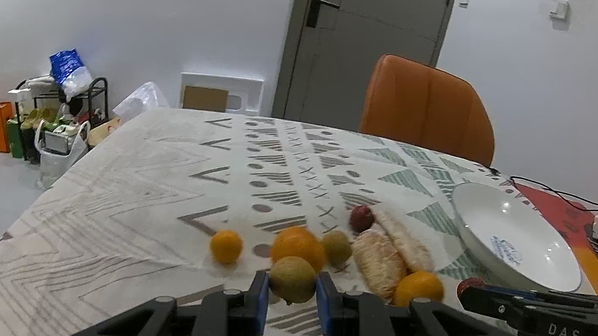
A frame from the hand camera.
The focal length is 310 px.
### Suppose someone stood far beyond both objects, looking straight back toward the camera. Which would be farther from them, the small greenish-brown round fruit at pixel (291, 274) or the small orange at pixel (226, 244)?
the small greenish-brown round fruit

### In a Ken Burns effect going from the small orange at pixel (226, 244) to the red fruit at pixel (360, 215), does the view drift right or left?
right

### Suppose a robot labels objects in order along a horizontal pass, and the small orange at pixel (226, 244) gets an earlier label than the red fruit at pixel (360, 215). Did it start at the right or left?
left

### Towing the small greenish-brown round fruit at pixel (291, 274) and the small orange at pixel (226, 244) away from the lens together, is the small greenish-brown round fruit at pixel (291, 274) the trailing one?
yes

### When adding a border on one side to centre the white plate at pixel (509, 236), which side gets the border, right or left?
right

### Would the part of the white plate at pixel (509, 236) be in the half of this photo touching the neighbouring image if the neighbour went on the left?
no

